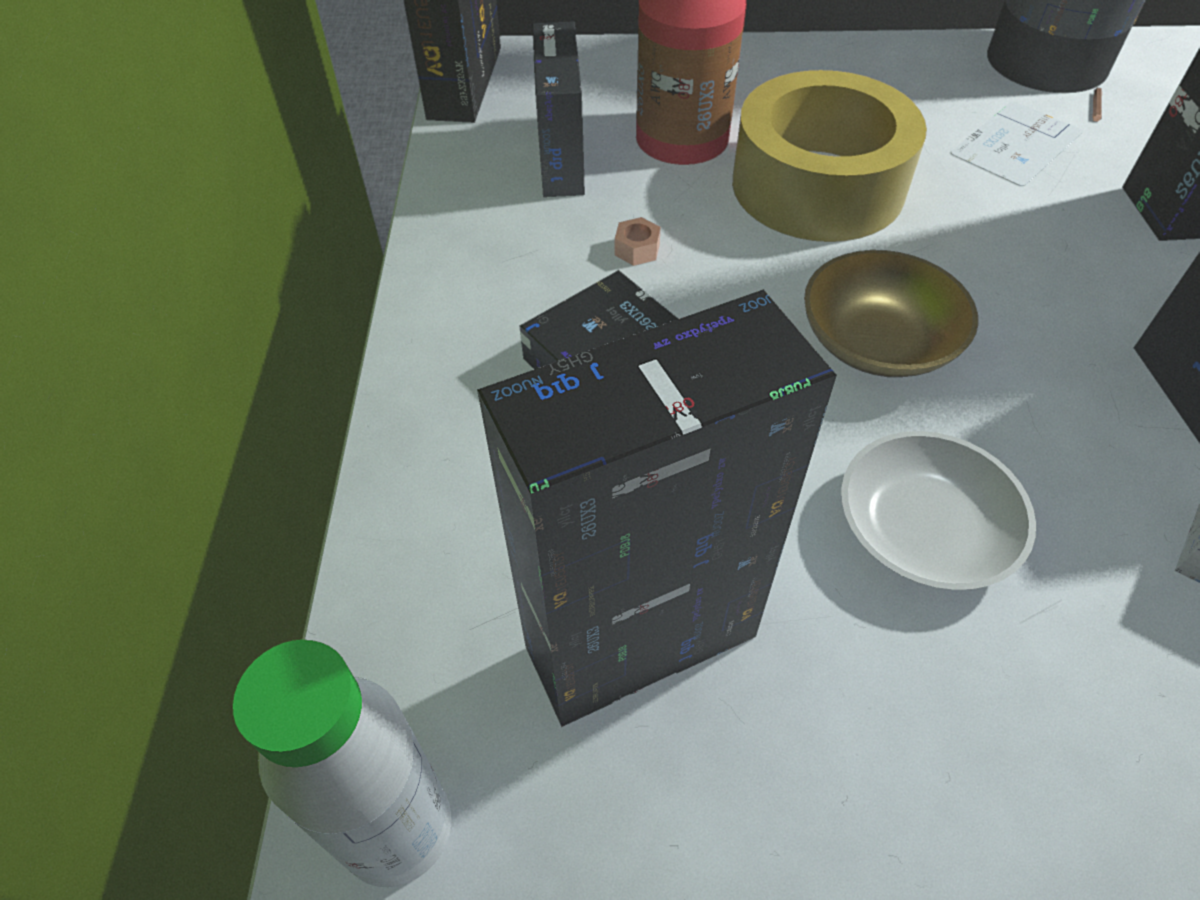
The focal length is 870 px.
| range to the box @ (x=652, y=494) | 0.25 meters |
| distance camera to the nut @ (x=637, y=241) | 0.52 meters |
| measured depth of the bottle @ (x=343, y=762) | 0.24 meters |
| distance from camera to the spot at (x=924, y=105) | 0.62 meters |
